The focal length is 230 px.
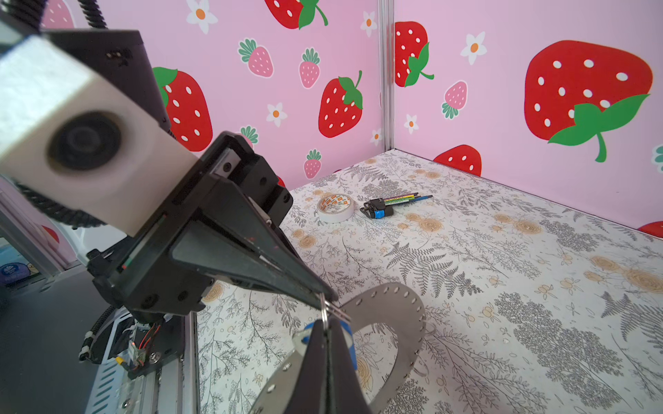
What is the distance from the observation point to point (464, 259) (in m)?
0.405

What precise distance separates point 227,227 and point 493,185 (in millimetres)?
648

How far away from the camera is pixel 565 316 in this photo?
1.002ft

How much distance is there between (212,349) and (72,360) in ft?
0.750

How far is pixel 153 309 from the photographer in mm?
119

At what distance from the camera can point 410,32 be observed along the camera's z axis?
692 mm

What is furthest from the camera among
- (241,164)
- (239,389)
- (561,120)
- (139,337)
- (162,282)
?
(561,120)

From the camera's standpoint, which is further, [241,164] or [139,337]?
[139,337]

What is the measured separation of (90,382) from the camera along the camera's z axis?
329mm

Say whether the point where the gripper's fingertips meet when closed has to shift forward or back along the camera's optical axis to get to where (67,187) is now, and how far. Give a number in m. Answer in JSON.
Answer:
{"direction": "back", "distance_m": 0.025}

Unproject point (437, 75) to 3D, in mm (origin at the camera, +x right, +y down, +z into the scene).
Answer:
(312, -335, 663)

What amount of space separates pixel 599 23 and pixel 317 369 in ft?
2.106

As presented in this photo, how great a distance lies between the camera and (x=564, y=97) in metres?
0.452

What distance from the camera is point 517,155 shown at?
1.812 ft

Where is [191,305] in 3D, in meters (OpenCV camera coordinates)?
(-0.087, 0.062, 0.148)

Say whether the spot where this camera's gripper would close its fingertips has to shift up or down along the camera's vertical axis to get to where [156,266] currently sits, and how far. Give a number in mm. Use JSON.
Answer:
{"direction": "up", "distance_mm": 21}

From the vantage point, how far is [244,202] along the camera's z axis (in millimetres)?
122

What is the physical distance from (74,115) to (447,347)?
37.8 cm

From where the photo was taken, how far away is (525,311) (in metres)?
0.318

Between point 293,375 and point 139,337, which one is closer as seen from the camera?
point 293,375

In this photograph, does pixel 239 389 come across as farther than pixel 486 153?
No

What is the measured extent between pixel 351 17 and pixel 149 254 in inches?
31.52

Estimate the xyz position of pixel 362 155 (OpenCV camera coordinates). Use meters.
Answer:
(0.131, -0.163, 0.885)

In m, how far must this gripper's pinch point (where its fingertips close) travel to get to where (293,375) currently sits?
0.098

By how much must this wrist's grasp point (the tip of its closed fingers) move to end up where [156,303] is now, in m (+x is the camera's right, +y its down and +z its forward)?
(-0.087, -0.001, 0.026)

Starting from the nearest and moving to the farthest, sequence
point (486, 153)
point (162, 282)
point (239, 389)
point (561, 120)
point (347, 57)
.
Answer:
point (162, 282) < point (239, 389) < point (561, 120) < point (486, 153) < point (347, 57)

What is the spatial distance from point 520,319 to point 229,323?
16.66 inches
